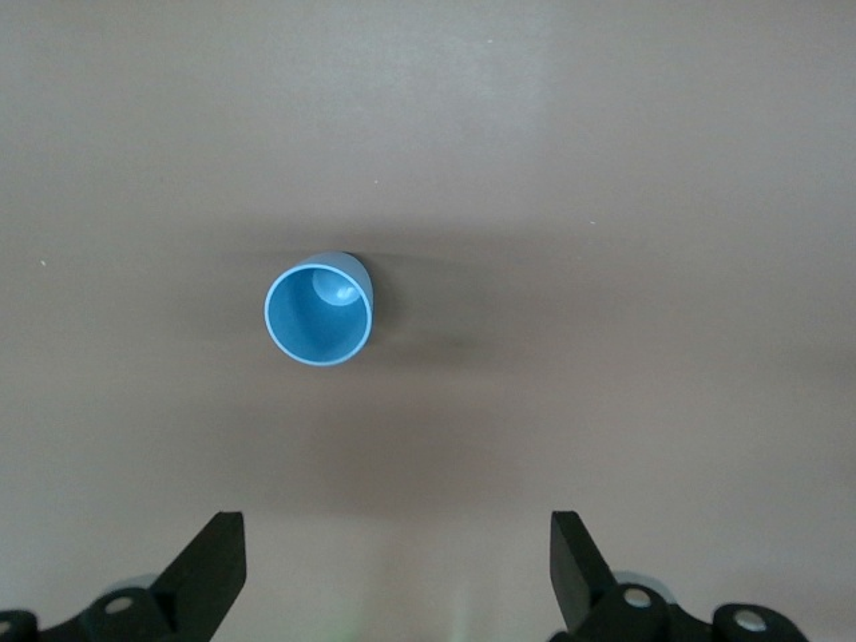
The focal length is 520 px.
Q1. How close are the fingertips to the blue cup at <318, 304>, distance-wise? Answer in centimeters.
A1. 33

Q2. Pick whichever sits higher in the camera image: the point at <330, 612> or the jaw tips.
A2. the jaw tips

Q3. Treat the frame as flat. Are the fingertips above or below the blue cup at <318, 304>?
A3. below

